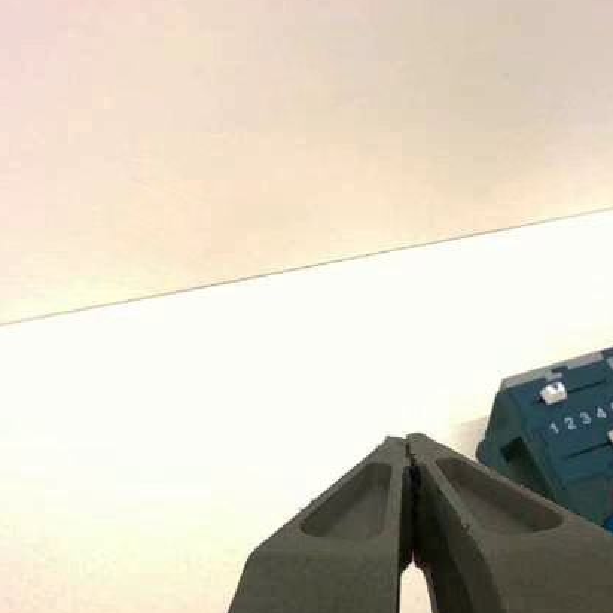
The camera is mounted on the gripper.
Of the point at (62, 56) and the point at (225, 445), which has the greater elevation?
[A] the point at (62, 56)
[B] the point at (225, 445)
A

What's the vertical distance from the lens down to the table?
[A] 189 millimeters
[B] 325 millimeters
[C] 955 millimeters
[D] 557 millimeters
D

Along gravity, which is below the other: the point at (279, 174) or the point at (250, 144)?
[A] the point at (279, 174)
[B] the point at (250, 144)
A

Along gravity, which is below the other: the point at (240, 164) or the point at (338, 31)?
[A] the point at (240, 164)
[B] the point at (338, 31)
A

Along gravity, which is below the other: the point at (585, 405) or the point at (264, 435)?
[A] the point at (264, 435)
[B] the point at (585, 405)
A

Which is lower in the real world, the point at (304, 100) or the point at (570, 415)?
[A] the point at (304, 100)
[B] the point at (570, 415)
B

